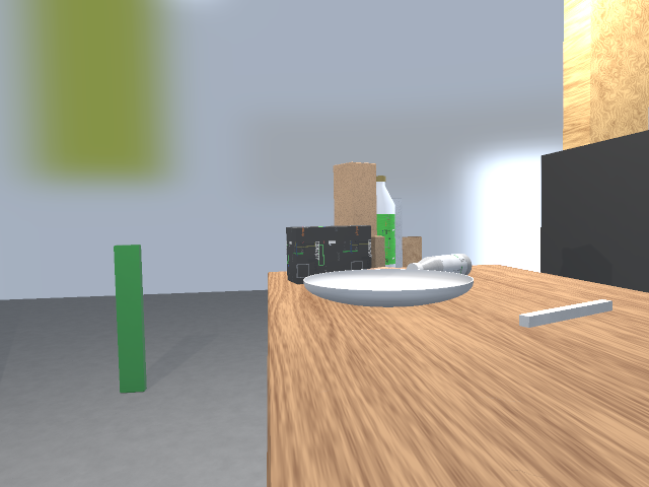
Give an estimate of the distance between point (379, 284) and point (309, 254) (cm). 14.9 cm
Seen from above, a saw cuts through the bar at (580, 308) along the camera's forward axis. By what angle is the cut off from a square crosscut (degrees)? 30°
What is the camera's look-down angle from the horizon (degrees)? 3°
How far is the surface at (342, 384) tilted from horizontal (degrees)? 0°
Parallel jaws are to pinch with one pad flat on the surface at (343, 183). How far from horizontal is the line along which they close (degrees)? 0°
